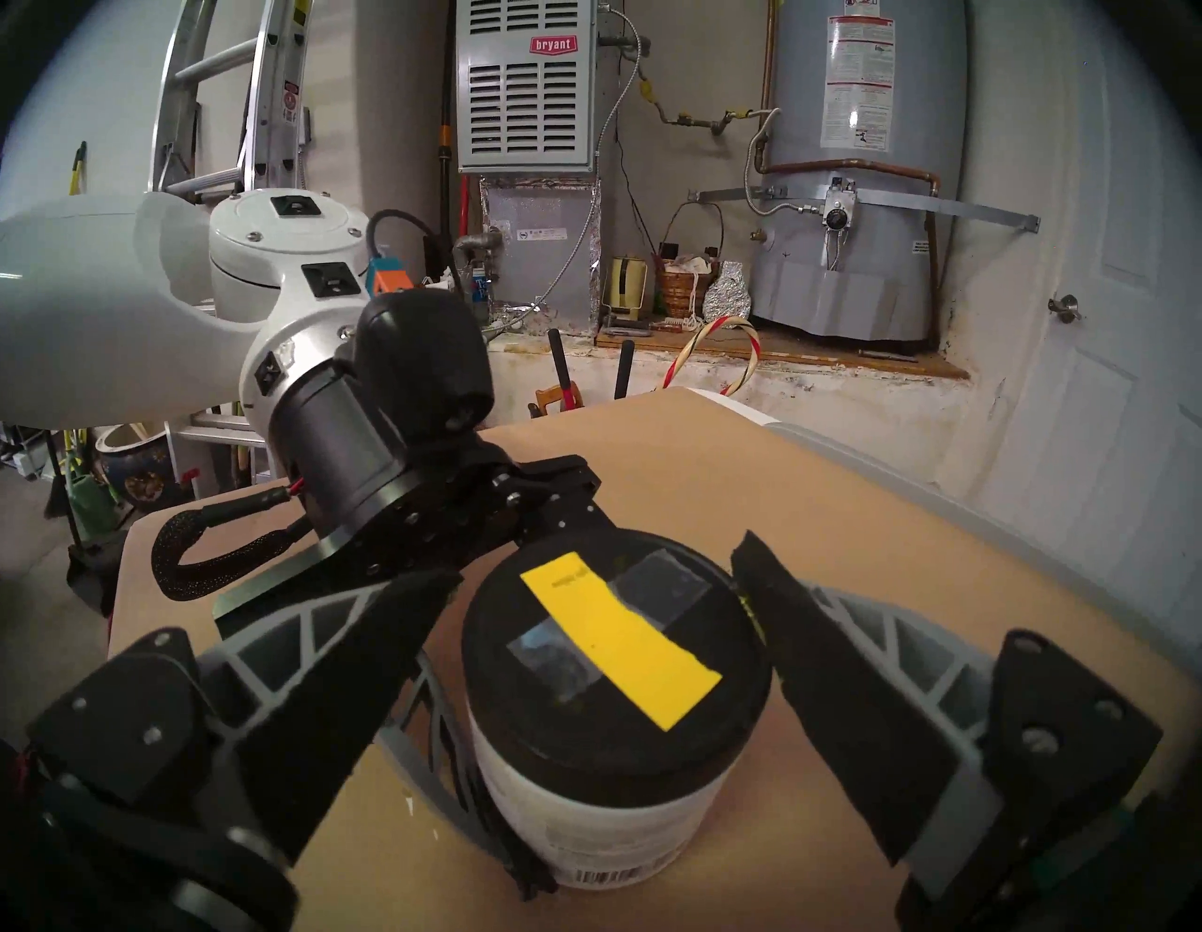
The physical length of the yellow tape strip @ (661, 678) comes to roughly 5 cm.
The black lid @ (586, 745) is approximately 6 cm in width.
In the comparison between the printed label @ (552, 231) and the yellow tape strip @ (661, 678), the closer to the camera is the yellow tape strip.
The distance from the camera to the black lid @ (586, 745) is 8 cm.
